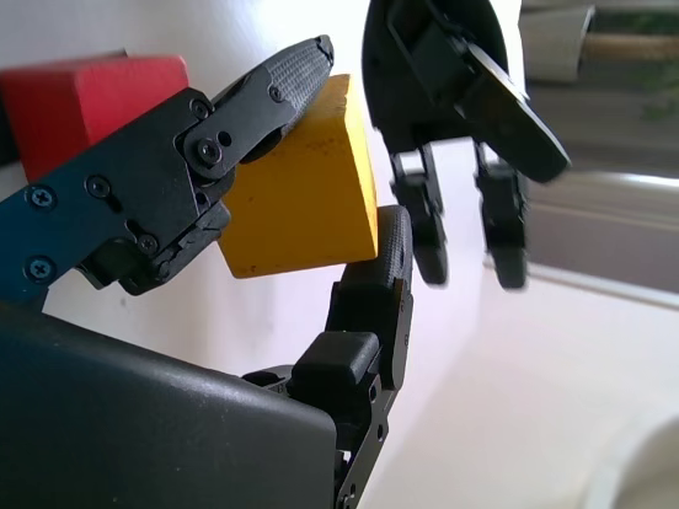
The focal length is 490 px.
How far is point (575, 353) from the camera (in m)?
0.748
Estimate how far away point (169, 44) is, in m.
0.216
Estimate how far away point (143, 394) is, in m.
0.063
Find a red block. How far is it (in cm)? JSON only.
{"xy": [65, 105], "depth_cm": 14.8}
